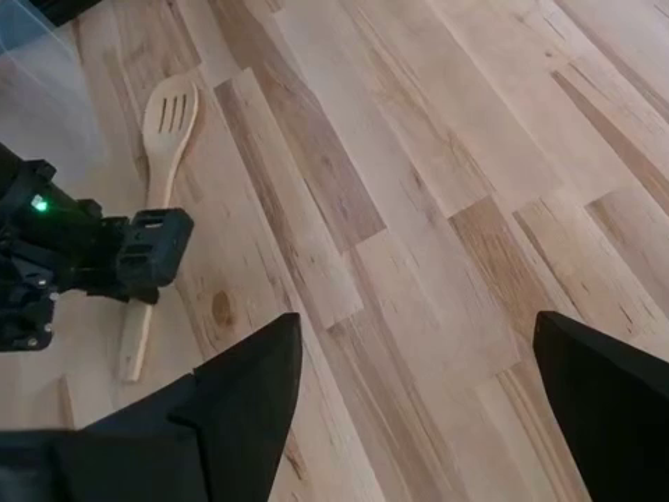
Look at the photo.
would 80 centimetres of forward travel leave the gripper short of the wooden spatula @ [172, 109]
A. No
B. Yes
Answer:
A
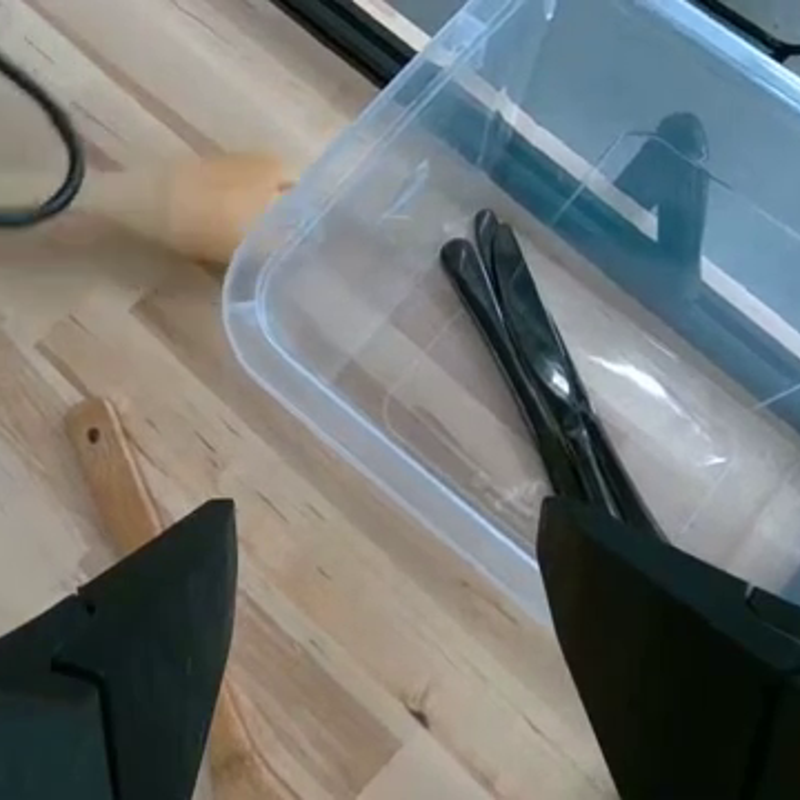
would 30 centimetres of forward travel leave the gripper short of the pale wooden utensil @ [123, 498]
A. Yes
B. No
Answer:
B
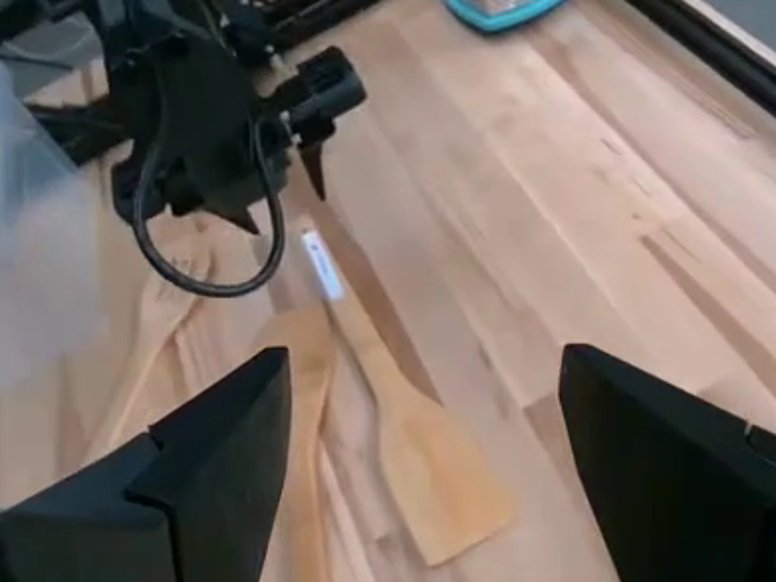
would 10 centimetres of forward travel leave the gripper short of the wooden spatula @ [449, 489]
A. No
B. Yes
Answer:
B
